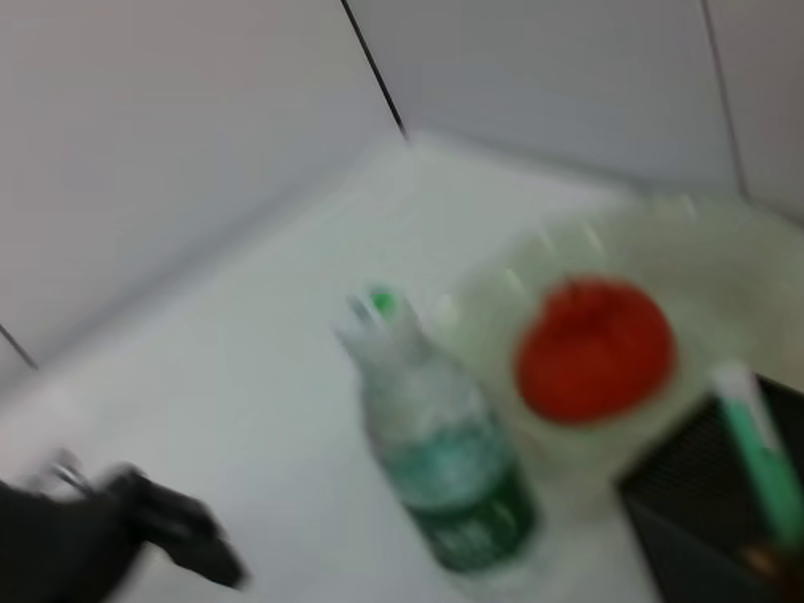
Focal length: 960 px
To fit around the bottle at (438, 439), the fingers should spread 5.6cm.
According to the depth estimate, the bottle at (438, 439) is 41.1cm from the camera.
